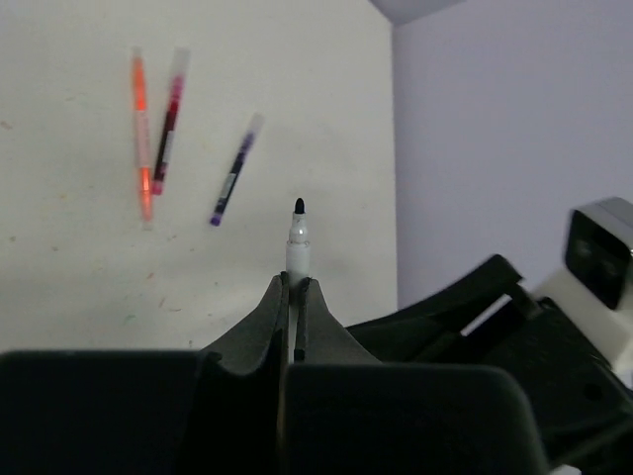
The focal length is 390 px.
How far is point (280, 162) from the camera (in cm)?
47.5
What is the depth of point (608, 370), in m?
0.16
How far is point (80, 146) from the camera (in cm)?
29.2
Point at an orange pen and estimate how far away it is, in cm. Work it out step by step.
Location: (136, 61)
Edge pixels: (137, 47), (147, 222)
Apparent size = √((147 - 137)² + (222 - 47)²) = 175 px
True size ≈ 15.0 cm
Depth = focal length · true size / apparent size = 390 · 15.0 / 175 = 33.4 cm
